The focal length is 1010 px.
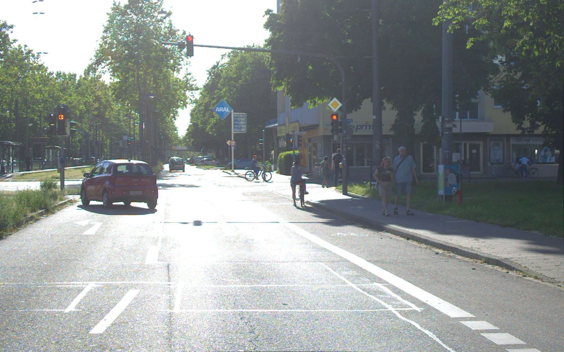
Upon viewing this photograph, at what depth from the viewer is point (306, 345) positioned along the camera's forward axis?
8.05 meters

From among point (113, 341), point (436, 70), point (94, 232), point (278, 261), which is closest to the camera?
point (113, 341)

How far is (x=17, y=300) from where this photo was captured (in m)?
10.4

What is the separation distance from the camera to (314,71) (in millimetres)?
40756

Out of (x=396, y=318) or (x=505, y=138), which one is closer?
(x=396, y=318)

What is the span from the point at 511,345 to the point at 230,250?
888 centimetres

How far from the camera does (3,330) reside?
8592mm

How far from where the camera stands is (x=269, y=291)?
11.6 meters

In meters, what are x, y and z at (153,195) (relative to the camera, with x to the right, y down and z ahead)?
(-3.86, 0.69, 30.56)

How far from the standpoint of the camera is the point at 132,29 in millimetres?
75791

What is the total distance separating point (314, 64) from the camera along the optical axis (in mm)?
40807

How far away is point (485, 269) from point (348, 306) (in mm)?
4249

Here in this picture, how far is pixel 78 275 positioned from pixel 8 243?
5.19m

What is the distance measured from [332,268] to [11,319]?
18.6 ft

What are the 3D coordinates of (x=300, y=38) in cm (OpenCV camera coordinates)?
(82, -534, 4045)

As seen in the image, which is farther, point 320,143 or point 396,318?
point 320,143

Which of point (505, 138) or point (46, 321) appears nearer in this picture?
point (46, 321)

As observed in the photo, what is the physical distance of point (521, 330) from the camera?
8.91 meters

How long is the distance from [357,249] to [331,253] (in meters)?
1.05

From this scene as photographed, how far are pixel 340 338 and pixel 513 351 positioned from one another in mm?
1458

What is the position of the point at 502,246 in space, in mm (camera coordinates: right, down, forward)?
(3672, 1212, 16610)

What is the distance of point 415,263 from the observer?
1472 centimetres

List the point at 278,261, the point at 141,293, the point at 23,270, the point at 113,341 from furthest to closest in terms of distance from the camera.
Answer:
the point at 278,261
the point at 23,270
the point at 141,293
the point at 113,341
